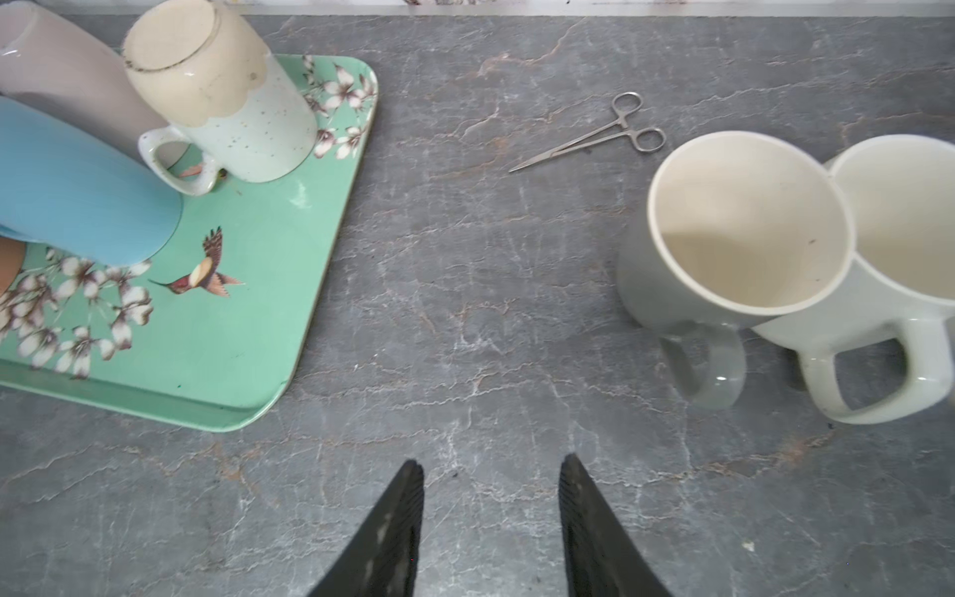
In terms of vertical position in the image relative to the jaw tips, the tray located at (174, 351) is further up.
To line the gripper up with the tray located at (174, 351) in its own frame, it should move 23.8 cm to the left and 7.0 cm down.
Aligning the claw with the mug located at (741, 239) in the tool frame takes 14.8 cm to the right and 2.2 cm up.
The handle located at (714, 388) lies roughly 10.7 cm from the fingertips.
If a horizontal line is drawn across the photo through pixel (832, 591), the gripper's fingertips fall above it.
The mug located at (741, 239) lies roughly 19.4 cm from the fingertips.
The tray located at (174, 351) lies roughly 29.0 cm from the fingertips.
